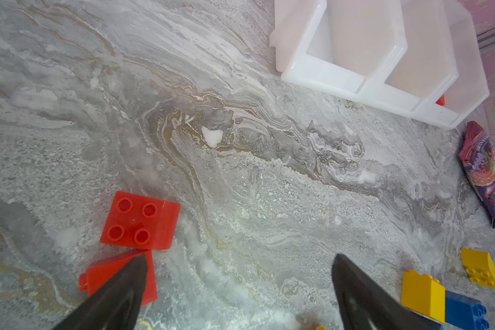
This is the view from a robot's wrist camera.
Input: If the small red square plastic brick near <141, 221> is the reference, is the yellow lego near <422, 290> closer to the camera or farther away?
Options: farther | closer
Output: farther
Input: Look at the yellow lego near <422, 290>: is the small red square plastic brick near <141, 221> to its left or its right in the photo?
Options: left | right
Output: left
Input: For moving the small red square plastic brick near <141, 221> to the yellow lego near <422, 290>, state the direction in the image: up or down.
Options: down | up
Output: down
